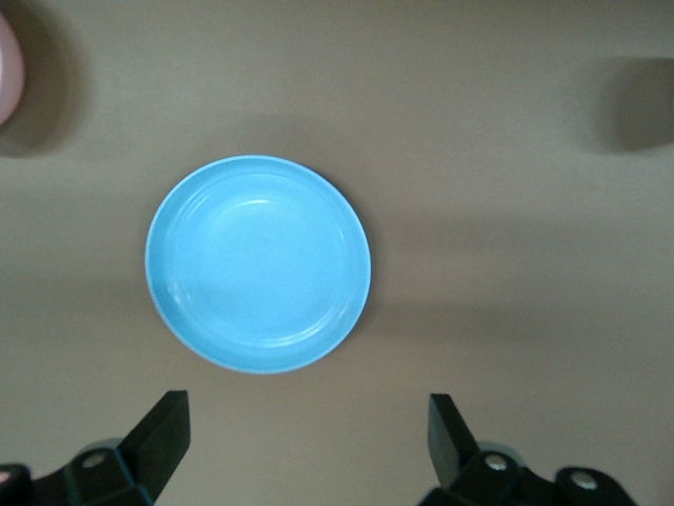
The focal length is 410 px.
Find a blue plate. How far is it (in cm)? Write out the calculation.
Pixel: (258, 252)
Endpoints: (145, 264), (370, 264)
Apparent size = 370 - 145 = 225 px
Real size ~ 20.1 cm
Distance = focal length * real size / apparent size = 410 * 20.1 / 225 = 36.6 cm
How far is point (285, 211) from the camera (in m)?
0.365
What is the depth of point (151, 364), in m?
0.406
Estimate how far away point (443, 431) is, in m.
0.126
